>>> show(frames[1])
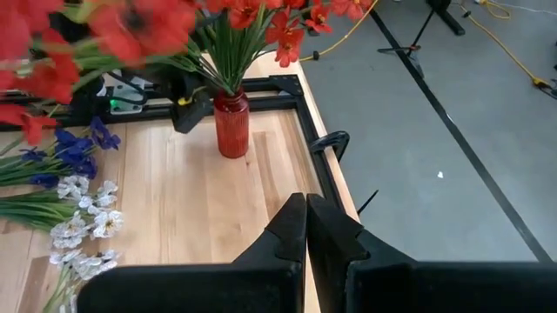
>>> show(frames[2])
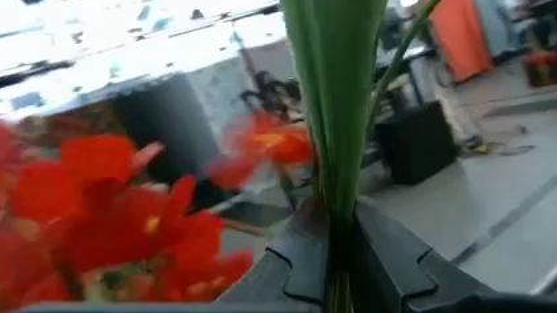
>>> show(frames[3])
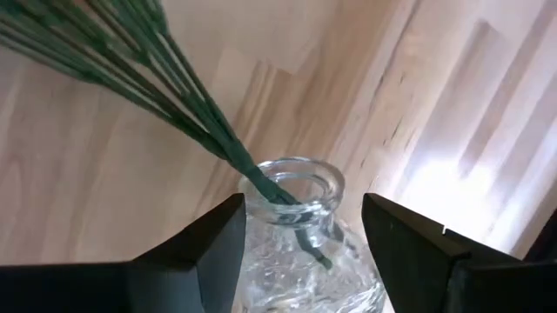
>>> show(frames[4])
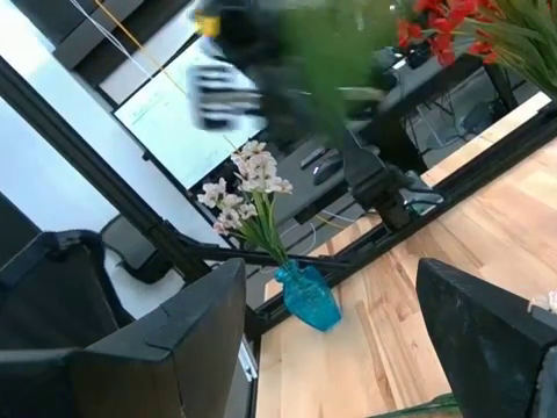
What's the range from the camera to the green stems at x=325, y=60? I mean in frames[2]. 3.8 inches
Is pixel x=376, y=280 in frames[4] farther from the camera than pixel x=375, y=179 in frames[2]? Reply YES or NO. NO
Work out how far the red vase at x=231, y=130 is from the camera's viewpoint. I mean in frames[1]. 16.8 inches
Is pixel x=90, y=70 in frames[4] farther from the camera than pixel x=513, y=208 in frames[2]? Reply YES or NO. YES
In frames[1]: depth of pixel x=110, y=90 19.2 inches
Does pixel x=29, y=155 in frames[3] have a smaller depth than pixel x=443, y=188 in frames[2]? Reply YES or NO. YES
